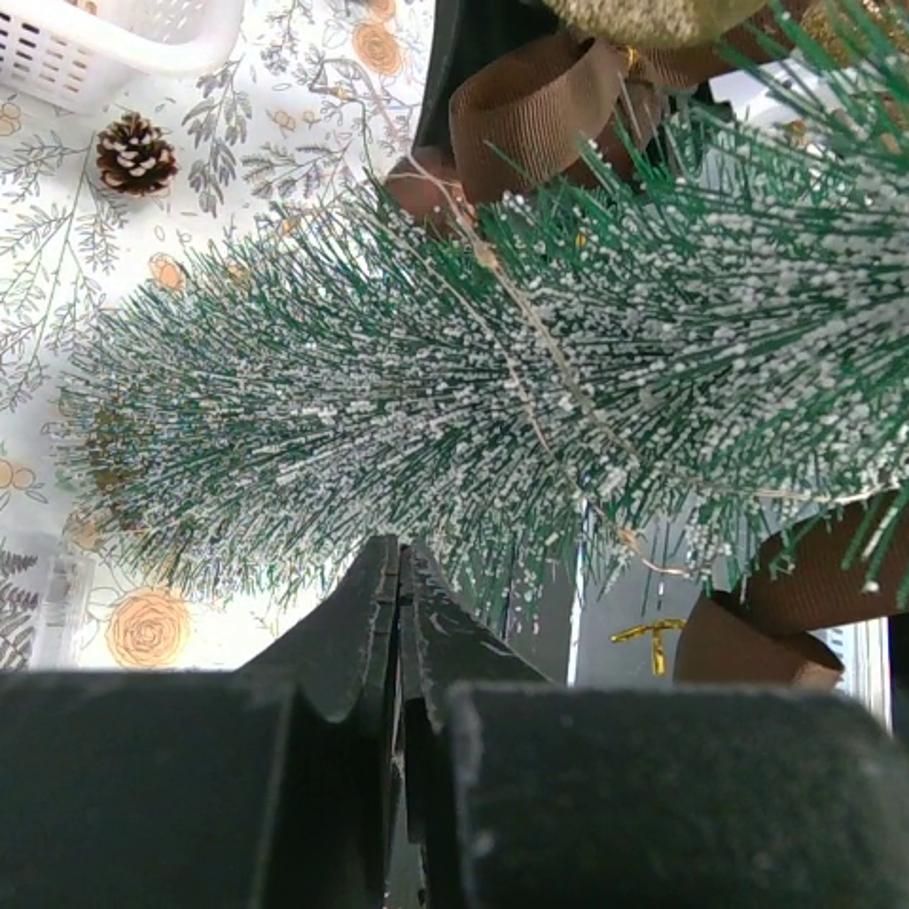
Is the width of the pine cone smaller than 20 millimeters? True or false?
False.
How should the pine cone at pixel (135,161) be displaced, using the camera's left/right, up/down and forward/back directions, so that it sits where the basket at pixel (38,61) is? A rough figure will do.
29 millimeters left, 29 millimeters up, 38 millimeters back.
